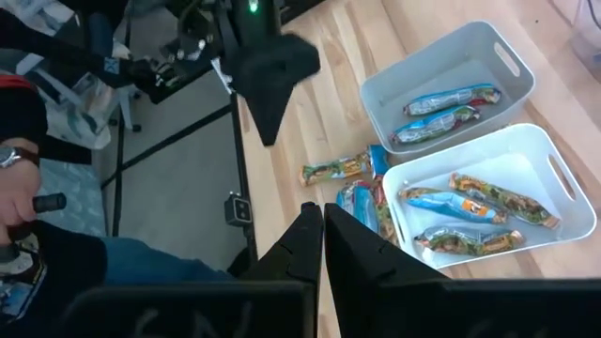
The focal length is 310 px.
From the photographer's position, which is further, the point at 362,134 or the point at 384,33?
the point at 384,33

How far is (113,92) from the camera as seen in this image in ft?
8.10

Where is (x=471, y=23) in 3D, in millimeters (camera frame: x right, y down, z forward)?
(238, -198, 417)

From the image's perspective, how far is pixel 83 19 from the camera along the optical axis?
81.92 inches

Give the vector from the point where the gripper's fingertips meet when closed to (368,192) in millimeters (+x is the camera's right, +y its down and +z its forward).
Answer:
(99, 23, 376)

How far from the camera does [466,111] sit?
0.43 metres

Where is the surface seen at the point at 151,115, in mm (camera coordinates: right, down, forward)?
(-1135, -391, 2348)

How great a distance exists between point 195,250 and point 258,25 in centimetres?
168.6

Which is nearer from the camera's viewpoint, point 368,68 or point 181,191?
point 368,68

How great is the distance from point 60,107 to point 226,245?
177.1cm

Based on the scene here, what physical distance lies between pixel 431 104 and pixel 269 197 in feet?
1.07

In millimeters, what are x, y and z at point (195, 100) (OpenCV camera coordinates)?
(-727, -463, 2151)

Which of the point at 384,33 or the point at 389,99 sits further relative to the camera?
the point at 384,33

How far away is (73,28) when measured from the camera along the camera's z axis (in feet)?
6.94

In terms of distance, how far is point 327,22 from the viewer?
2.187ft

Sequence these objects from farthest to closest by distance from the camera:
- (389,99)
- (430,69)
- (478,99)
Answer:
(389,99) → (430,69) → (478,99)

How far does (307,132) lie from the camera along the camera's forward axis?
599 mm

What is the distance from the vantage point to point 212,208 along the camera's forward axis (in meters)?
1.77

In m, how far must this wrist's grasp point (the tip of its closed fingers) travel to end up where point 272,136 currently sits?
0.23

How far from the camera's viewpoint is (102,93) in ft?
8.37

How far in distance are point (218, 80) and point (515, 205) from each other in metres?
2.02

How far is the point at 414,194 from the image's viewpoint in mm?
435

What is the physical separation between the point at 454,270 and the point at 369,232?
0.40 meters

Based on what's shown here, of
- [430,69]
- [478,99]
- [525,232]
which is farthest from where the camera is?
[430,69]

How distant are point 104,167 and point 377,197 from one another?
8.515 ft

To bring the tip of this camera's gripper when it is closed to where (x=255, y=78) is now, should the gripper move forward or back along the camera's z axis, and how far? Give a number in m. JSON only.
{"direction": "forward", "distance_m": 0.110}

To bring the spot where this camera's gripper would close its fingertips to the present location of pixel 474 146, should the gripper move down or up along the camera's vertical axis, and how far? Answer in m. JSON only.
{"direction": "up", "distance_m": 0.044}
